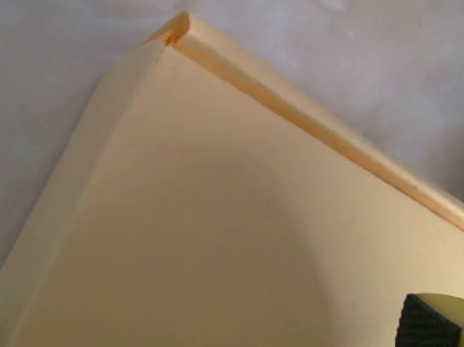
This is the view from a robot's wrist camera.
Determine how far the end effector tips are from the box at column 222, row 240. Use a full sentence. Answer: Measured at the fingertips, my distance to the box at column 222, row 240 is 16mm.
